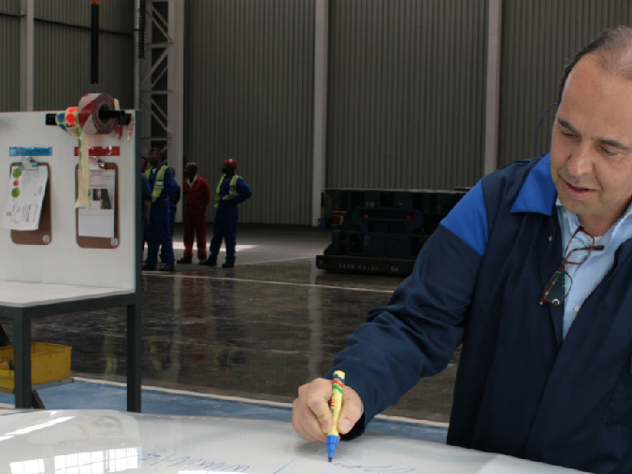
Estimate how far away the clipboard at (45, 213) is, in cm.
377.9
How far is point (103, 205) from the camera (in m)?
3.57
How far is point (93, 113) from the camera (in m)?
3.50
